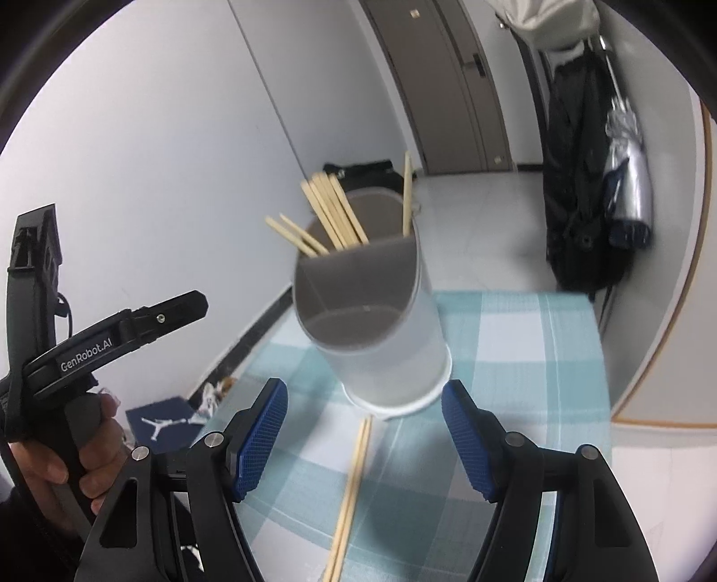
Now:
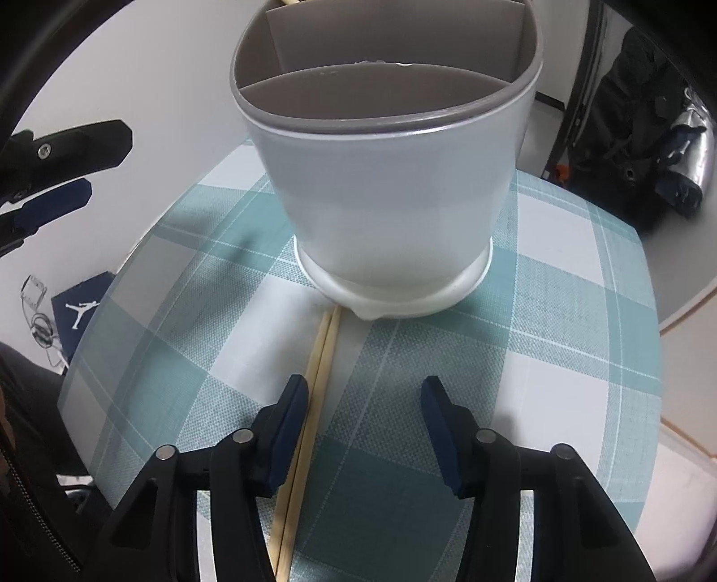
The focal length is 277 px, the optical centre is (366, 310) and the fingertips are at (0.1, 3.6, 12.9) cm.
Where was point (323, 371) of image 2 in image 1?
[363, 448]
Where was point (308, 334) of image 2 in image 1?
[354, 431]
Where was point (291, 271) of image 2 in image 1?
[341, 399]
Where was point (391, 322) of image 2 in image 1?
[398, 418]
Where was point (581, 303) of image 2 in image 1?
[523, 380]
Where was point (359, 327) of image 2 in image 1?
[381, 424]
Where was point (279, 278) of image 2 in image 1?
[335, 403]
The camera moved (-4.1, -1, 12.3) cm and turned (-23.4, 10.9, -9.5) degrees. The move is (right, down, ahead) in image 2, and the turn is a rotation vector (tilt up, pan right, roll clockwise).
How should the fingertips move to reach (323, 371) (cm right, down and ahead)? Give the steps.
In image 1: (363, 448)
Lens distortion: too large to triangulate
Depth by eye: about 13.0 cm
Right of the camera = (x - centre x) * depth / focal length = (323 - 366) * 13.0 / 277 = -2.0 cm
Down from the camera = (y - centre y) * depth / focal length = (371 - 310) * 13.0 / 277 = 2.9 cm
From the fingertips = (right, down, depth) - fingertips = (-2.0, 2.9, 13.0) - (0.1, 3.6, 12.9) = (-2.1, -0.7, 0.1) cm
If I closed now, would that point be between the fingertips? maybe
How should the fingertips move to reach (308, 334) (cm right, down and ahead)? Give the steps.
In image 1: (354, 431)
Lens distortion: too large to triangulate
Depth by eye: about 14.2 cm
Right of the camera = (x - centre x) * depth / focal length = (308 - 366) * 14.2 / 277 = -3.0 cm
Down from the camera = (y - centre y) * depth / focal length = (334 - 310) * 14.2 / 277 = 1.2 cm
From the fingertips = (right, down, depth) - fingertips = (-3.0, 1.2, 14.2) - (0.1, 3.6, 12.9) = (-3.1, -2.4, 1.3) cm
If I closed now, would that point be between the fingertips? no
